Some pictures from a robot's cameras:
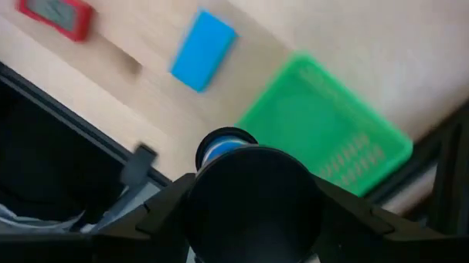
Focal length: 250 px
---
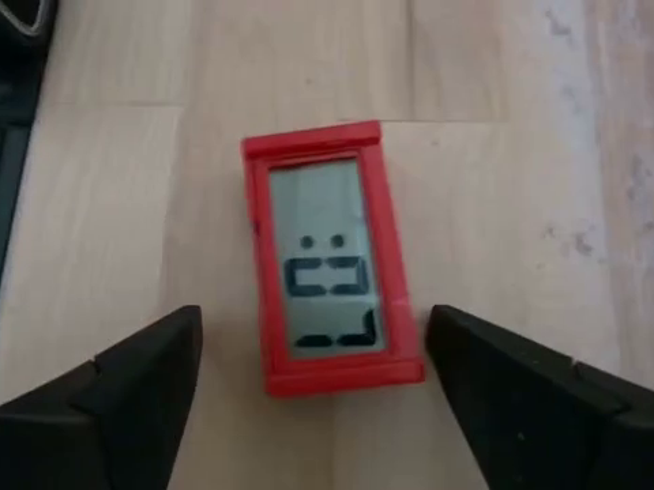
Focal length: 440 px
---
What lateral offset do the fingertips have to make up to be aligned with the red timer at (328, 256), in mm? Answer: The horizontal offset in the image from the tool tip to the red timer at (328, 256) is 3 millimetres right.
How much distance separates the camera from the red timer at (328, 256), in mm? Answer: From the look of it, the red timer at (328, 256) is 106 millimetres from the camera.
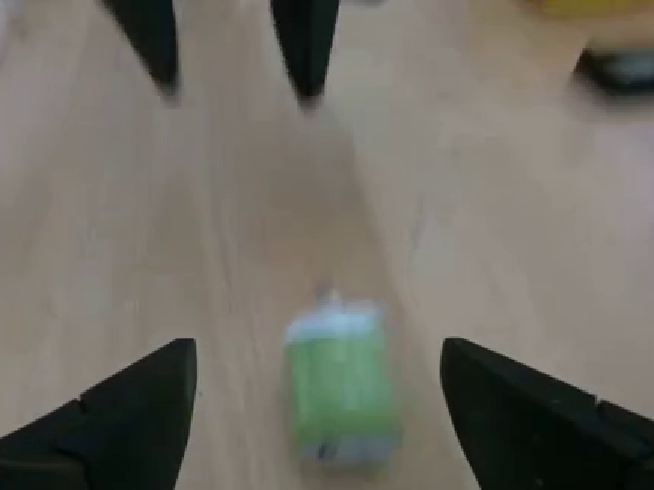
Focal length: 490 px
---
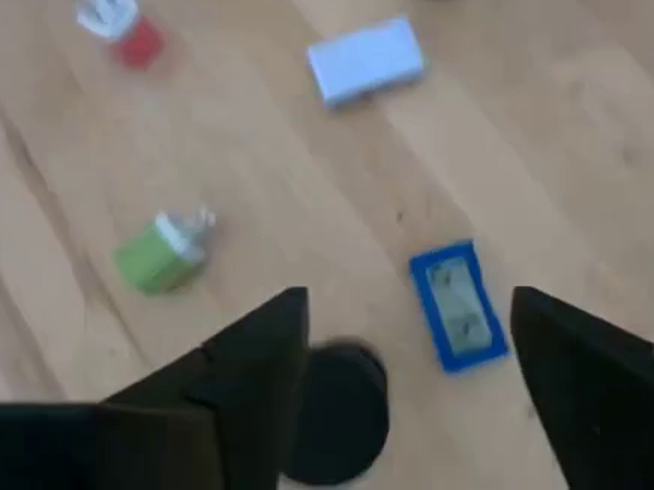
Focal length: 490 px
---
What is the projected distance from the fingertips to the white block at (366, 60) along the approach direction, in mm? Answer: The approach-axis offset between the TCP and the white block at (366, 60) is 198 millimetres.
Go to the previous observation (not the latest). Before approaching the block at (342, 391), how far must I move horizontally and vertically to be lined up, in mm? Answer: Aiming the tool tip at the block at (342, 391) without moving forward requires 9 millimetres right and 19 millimetres down.
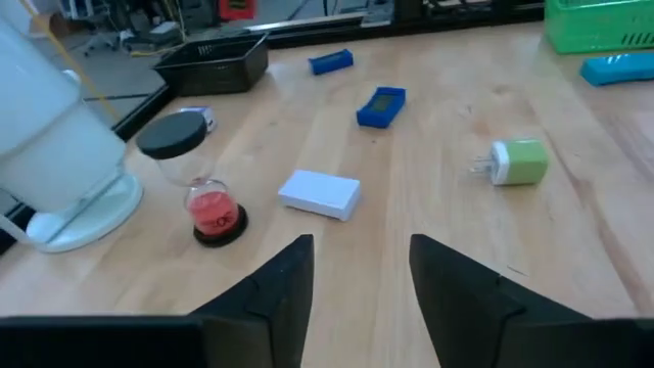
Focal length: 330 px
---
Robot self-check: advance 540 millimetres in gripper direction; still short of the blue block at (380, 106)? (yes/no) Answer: no
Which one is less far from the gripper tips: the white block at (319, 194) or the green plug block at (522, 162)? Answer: Looking at the white block at (319, 194) and the green plug block at (522, 162), the one closer to the robot's fingers is the white block.
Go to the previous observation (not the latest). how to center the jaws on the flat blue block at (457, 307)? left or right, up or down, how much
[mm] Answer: Aiming the tool tip at the flat blue block at (457, 307) without moving forward requires 39 millimetres right and 75 millimetres down.
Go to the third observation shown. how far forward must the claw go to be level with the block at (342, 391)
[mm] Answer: Along where the gripper points, the separation between its tips and the block at (342, 391) is 15 millimetres.
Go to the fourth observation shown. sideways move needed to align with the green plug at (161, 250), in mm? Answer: The lateral offset of the green plug at (161, 250) from the gripper fingertips is 112 millimetres left.
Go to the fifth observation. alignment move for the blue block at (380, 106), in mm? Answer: The alignment correction needed for the blue block at (380, 106) in the gripper frame is 44 millimetres right and 15 millimetres up.
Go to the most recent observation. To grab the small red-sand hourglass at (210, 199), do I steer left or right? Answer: For alignment with the small red-sand hourglass at (210, 199), the direction of travel is left.
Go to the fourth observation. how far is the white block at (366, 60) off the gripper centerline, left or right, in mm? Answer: Centering the tool tip on the white block at (366, 60) calls for a sideways translation of 8 millimetres left.
